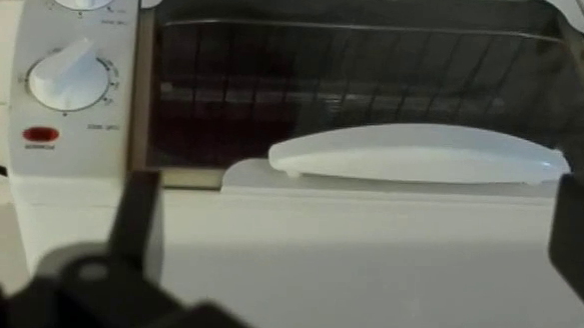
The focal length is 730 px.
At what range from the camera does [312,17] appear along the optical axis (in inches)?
17.90

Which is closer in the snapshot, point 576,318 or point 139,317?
point 139,317

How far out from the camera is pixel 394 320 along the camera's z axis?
0.473m

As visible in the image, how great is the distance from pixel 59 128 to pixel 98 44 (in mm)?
58

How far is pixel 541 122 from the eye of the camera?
0.454 metres

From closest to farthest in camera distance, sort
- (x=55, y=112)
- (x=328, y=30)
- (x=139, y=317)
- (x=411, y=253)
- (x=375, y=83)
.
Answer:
(x=139, y=317), (x=55, y=112), (x=411, y=253), (x=328, y=30), (x=375, y=83)

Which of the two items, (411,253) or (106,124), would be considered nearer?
(106,124)

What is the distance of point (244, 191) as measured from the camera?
35.3 centimetres

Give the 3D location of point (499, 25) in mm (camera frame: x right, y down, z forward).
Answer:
(131, -89, 477)

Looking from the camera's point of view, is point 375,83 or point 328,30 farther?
point 375,83

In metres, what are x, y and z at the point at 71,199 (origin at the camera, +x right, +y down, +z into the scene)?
(-0.105, 0.017, 0.344)

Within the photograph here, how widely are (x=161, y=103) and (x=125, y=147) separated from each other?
0.049 meters

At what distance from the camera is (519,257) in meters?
0.422

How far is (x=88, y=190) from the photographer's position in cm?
34.0

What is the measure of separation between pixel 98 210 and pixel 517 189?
207mm

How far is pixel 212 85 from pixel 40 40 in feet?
0.373

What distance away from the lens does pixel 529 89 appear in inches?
18.78

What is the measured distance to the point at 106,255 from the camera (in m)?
0.120

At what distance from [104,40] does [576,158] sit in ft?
0.875

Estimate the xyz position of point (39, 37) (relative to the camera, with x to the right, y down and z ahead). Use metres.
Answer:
(-0.136, -0.068, 0.381)

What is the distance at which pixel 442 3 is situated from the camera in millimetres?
477

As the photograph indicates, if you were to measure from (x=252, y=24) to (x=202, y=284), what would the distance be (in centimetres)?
15.8

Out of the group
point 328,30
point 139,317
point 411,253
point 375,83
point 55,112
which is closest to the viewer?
point 139,317
